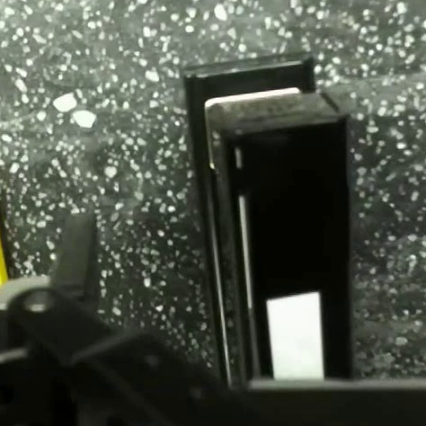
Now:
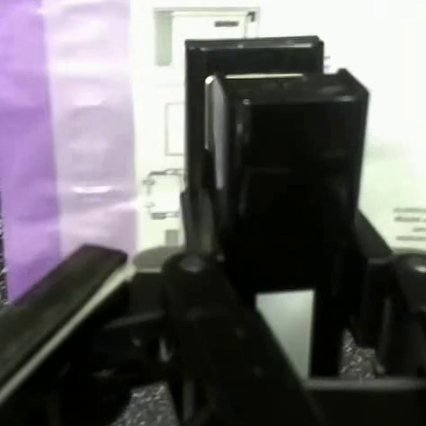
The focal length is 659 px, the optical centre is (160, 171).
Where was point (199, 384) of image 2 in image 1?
on the gripper
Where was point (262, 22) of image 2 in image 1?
out of view
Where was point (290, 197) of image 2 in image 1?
moved
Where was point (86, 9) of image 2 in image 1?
out of view
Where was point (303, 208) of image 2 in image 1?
moved
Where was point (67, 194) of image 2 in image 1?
out of view
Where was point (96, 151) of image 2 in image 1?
out of view
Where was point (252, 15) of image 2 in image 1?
out of view
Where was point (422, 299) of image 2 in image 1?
on the gripper
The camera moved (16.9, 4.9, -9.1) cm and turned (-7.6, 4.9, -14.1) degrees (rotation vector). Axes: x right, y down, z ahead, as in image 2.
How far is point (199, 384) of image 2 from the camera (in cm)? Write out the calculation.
Match in image 1: it moves with the camera, so can't triangulate
Depth ≈ 10.2 cm
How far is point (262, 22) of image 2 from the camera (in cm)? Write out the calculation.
Match in image 1: out of view, so can't triangulate
Depth ≈ 28.9 cm
